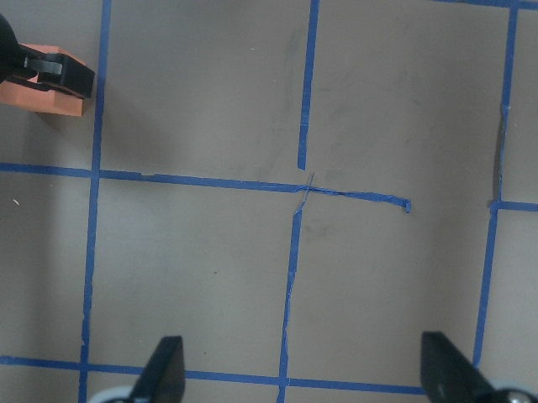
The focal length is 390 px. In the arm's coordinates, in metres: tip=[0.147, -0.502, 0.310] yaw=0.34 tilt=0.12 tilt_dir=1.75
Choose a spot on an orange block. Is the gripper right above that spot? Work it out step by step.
Orange block: pixel (51, 101)
Where the gripper would land: (278, 253)
Gap right in the image ≈ -0.233 m
Gap up in the image ≈ 0.171 m
Image right, in the arm's axes = (cos(yaw), sin(yaw)) = (cos(0.34), sin(0.34)) = (0.943, 0.333)
Image up, in the arm's axes = (-sin(yaw), cos(yaw)) = (-0.333, 0.943)
Move = gap right * image right + gap up * image up = -0.233 * (0.943, 0.333) + 0.171 * (-0.333, 0.943) = (-0.277, 0.084) m
Target = tip + move = (0.147, -0.502) + (-0.277, 0.084) = (-0.130, -0.418) m
Length of the move = sqrt((-0.277)^2 + 0.084^2) = 0.289 m
Lined up (within 0.02 m)? 0.289 >= 0.02, so no
